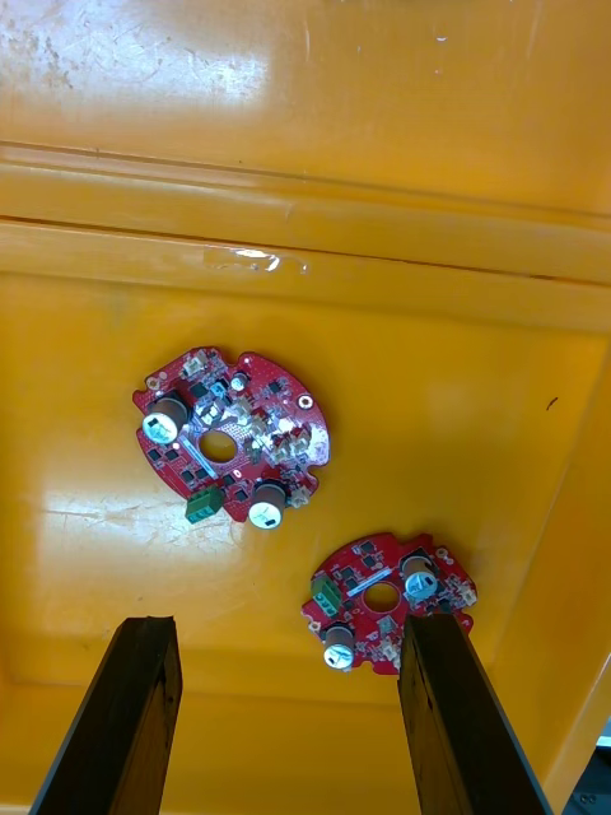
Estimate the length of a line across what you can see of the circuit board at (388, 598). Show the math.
Real span: about 8.9 cm
Edge pixels: (321, 639), (455, 559)
Apparent span = sqrt((455 - 321)^2 + (639 - 559)^2) = 156 px
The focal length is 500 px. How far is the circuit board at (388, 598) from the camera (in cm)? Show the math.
Depth = focal length * real span / apparent span = 500 * 8.9 / 156 = 28.5 cm
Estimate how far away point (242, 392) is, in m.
0.223
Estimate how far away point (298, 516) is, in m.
0.261
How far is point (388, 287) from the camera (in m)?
0.152
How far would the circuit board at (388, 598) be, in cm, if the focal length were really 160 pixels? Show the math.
Depth = focal length * real span / apparent span = 160 * 8.9 / 156 = 9.1 cm
